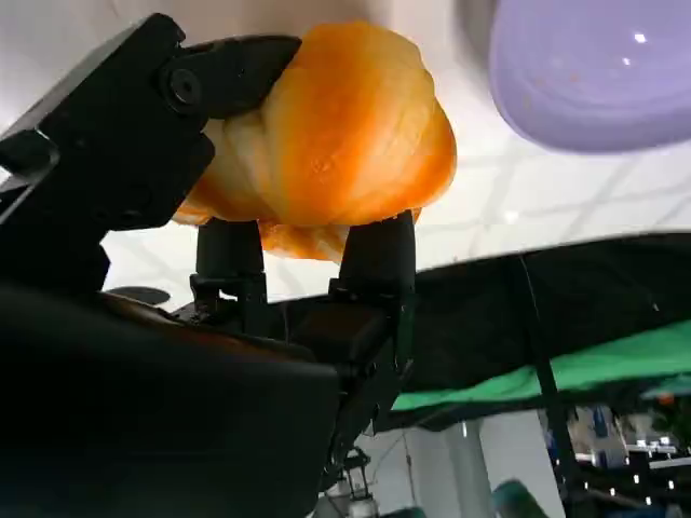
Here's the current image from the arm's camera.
Query: need distance the surface at (671, 160) to the surface at (233, 19)
Result: about 28.6 centimeters
Query: I'm checking: the surface at (265, 31) further than 8 centimeters from the camera?
Result: yes
Query: Find the depth of the surface at (542, 351).
Result: about 63.5 centimeters
Query: Let me know the depth of the surface at (671, 160).
Result: about 27.7 centimeters
Query: In this picture, how far from the camera is the surface at (554, 393)?
Result: about 59.4 centimeters
Query: How far does the surface at (458, 310) lie from the point of view of this shot?
Result: about 72.9 centimeters
Query: So how far away from us is the surface at (233, 19) in this picture?
Result: about 15.0 centimeters
